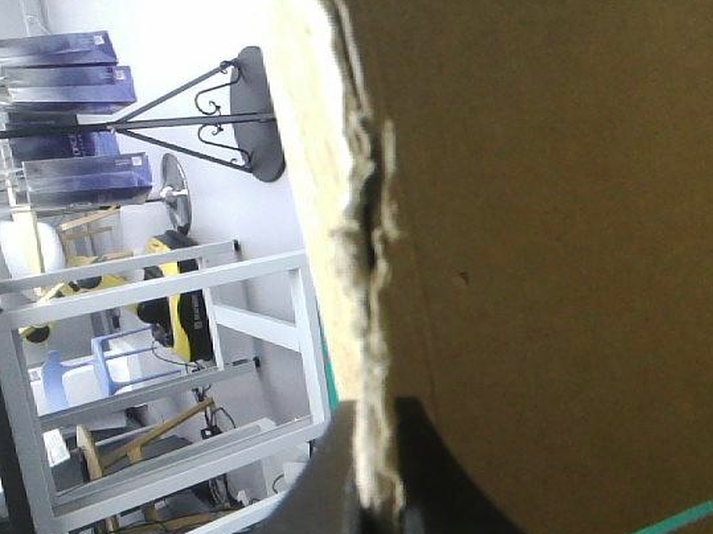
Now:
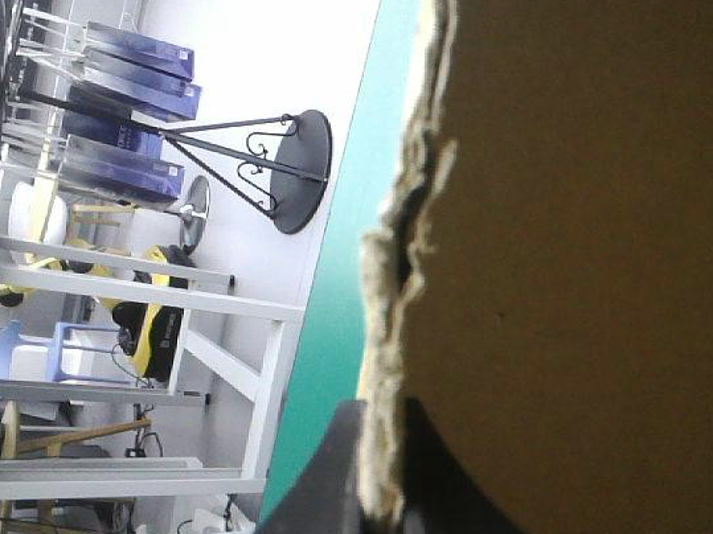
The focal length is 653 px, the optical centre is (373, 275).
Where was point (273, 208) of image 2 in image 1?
[247, 161]
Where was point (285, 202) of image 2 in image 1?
[257, 151]
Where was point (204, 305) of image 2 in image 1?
[219, 280]
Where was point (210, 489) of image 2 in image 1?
[290, 443]
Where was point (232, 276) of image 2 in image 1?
[234, 241]
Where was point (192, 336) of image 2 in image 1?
[220, 310]
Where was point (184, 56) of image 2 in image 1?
[99, 40]
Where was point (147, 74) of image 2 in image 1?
[71, 73]
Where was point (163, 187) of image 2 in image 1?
[133, 179]
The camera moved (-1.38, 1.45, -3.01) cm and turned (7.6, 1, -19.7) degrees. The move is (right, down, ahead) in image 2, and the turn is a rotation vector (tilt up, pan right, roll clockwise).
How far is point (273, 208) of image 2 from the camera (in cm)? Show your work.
Match in image 1: (247, 161)
Lens distortion: small
With the camera's turn undone = (247, 161) rotated by (-7.6, -1, 19.7) degrees = (268, 210)
Disparity in x = 268 − 273 = -5 px, too small to triangulate
Depth ≈ 310.1 cm
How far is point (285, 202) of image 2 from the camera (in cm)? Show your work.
Match in image 1: (257, 151)
Lens distortion: small
With the camera's turn undone = (257, 151) rotated by (-7.6, -1, 19.7) degrees = (281, 204)
Disparity in x = 281 − 285 = -4 px, too small to triangulate
Depth ≈ 302.0 cm
